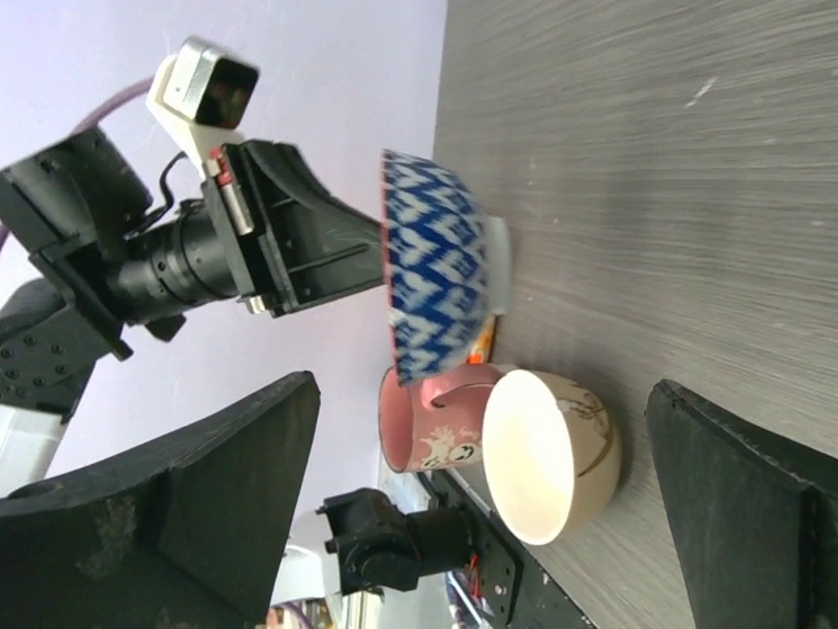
Please say if the pink cup is on the left or right of the tool.
left
Please say if the white bowl at x=545, y=511 is on the left or right of the tool.
right
In gripper-forward terms, how far away is the pink cup from the tips, in cm?
14 cm
depth from camera for the white bowl at x=545, y=511
Report lengths in cm.
40 cm
